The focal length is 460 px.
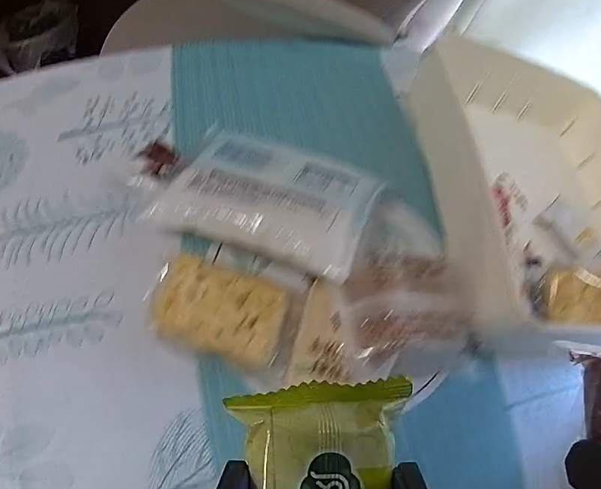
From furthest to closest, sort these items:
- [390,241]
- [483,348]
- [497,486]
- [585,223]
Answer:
1. [585,223]
2. [390,241]
3. [483,348]
4. [497,486]

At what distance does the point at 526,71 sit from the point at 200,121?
1.153 feet

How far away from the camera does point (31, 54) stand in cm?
110.9

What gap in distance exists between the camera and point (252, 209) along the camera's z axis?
1.010 ft

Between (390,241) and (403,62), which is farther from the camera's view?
(403,62)

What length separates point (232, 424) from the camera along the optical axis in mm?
283

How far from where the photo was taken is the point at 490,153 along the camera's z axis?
469mm

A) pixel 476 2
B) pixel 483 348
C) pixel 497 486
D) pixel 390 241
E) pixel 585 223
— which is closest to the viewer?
pixel 497 486

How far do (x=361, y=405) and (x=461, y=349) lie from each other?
21.8 centimetres

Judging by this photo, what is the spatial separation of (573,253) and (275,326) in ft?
1.037

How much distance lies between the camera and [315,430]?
10.5 cm

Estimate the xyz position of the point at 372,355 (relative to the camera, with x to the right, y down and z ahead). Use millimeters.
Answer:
(43, 67, 271)

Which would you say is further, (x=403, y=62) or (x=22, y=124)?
(x=403, y=62)

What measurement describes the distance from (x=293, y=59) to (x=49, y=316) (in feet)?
1.163

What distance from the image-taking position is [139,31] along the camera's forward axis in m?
0.779

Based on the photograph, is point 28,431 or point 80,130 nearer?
point 28,431

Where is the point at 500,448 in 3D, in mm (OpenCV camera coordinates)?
(157, 151, 308)

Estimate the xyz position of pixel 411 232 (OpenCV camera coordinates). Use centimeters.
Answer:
(9.4, -1.3, 39.0)

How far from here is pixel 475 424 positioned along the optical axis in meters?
0.313

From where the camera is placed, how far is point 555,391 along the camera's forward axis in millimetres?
342

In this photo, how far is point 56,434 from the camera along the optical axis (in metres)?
0.257

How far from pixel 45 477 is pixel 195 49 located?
0.426 m

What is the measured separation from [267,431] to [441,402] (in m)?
0.250
